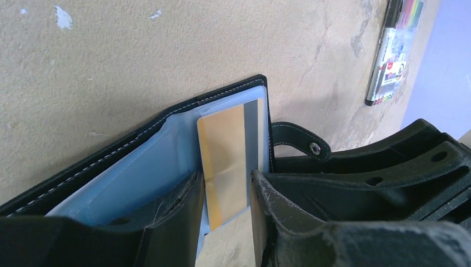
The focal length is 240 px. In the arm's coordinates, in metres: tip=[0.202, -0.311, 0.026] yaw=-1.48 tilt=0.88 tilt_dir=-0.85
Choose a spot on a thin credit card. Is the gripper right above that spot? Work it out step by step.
Thin credit card: pixel (231, 130)
Spot straight below the gripper: (218, 172)
Gap right in the image ≈ 0.009 m
Gap up in the image ≈ 0.025 m
Image right, in the arm's axes = (cos(yaw), sin(yaw)) = (cos(-1.48), sin(-1.48)) = (0.091, -0.996)
Image up, in the arm's axes = (-sin(yaw), cos(yaw)) = (0.996, 0.091)
Move = gap right × image right + gap up × image up = 0.009 × (0.091, -0.996) + 0.025 × (0.996, 0.091) = (0.026, -0.007) m
New position = tip + move = (0.202, -0.311) + (0.026, -0.007) = (0.228, -0.318) m
Length of the move = √(0.026² + (-0.007)²) = 0.027 m
Lined up (within 0.02 m)? 0.027 ≥ 0.02, so no
